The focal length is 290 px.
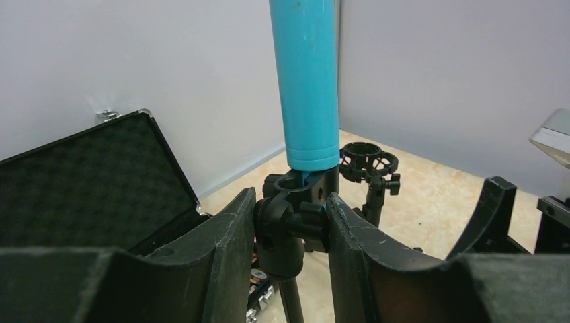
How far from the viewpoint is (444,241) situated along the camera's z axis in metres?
0.50

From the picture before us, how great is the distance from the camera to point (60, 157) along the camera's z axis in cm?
41.1

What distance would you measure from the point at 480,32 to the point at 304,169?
0.64 m

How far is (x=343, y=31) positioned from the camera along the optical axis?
796mm

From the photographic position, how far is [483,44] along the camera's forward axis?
593 mm

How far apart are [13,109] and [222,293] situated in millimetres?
489

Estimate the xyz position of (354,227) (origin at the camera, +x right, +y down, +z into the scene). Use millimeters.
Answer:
(21, 22, 96)

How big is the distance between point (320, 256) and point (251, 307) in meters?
0.15

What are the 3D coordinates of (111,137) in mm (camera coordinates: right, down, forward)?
(-283, -38, 458)

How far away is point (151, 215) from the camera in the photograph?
50.0cm

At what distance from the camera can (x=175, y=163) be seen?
527 millimetres

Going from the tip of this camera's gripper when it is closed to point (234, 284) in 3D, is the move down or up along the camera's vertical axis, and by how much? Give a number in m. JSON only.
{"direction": "down", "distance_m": 0.018}

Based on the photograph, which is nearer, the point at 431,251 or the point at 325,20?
the point at 325,20

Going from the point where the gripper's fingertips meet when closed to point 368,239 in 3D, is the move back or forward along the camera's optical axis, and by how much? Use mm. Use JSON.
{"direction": "back", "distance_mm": 64}

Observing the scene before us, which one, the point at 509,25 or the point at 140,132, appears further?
the point at 509,25

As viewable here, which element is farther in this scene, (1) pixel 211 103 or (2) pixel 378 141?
(2) pixel 378 141

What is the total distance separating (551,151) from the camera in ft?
0.53

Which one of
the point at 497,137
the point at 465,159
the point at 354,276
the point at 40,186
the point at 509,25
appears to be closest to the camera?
the point at 354,276

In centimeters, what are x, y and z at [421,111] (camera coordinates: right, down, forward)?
(34.1, -13.0, 74.7)

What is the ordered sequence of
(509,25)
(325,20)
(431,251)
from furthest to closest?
(509,25), (431,251), (325,20)

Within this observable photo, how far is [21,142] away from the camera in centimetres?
40.8

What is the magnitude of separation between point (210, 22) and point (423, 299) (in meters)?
0.61

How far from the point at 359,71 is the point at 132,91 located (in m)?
0.58

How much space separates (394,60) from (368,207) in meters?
0.52

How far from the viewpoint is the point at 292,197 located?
138mm

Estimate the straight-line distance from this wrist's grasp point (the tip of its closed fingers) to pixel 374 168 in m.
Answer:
0.26

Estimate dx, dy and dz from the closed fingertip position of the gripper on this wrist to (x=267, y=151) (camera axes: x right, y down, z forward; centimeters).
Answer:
(-6.0, -4.8, 64.5)
